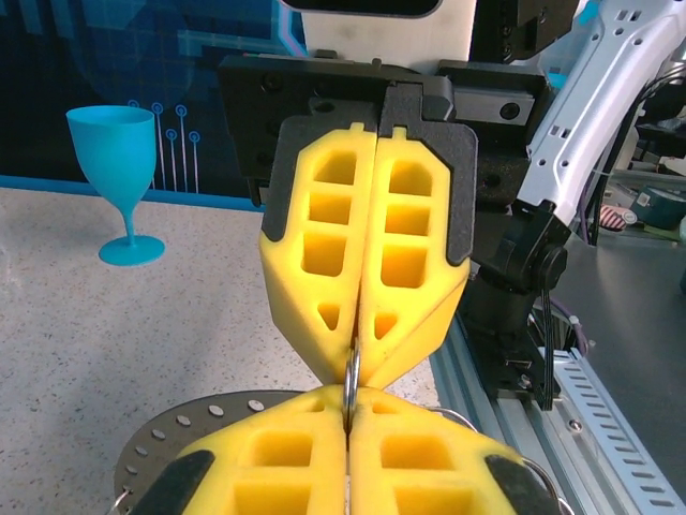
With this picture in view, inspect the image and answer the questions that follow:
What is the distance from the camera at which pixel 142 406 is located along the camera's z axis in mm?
325

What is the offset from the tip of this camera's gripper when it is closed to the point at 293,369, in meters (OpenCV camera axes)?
(-0.046, 0.067, 0.284)

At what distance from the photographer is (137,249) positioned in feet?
1.70

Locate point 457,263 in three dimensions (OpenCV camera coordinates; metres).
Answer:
(0.026, 0.001, 0.095)

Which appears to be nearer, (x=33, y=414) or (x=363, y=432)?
(x=363, y=432)

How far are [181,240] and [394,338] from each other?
517 millimetres

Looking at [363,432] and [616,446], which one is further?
[616,446]

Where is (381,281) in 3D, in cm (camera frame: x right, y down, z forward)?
(0.9, 0.6, 9.4)

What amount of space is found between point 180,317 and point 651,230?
2.652 ft

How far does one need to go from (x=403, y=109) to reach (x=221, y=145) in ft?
2.03

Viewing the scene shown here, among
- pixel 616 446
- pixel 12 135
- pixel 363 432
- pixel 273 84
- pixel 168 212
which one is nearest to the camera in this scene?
pixel 363 432

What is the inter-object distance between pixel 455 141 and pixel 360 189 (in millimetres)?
28

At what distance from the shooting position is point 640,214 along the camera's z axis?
2.519ft

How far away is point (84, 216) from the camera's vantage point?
1.924ft

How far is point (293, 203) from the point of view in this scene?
0.334ft

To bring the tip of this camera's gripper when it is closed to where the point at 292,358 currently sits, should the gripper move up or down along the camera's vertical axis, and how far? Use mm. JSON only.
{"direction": "down", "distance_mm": 60}

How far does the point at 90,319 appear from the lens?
404mm

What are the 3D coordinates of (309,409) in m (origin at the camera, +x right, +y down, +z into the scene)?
(-0.006, 0.029, 0.080)

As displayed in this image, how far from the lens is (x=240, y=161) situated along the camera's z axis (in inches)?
5.82

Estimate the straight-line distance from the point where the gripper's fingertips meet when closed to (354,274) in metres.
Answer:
0.03

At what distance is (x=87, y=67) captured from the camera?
0.62 metres

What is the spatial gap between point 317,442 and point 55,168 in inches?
32.04

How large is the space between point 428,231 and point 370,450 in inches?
2.09

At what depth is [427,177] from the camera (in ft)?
0.34

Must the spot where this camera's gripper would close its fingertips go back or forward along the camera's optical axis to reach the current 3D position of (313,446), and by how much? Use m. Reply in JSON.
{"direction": "back", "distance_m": 0.026}

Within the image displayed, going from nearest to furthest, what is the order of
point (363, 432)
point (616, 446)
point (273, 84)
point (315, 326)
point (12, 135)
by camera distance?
1. point (363, 432)
2. point (315, 326)
3. point (273, 84)
4. point (616, 446)
5. point (12, 135)

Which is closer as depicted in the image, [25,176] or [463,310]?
[463,310]
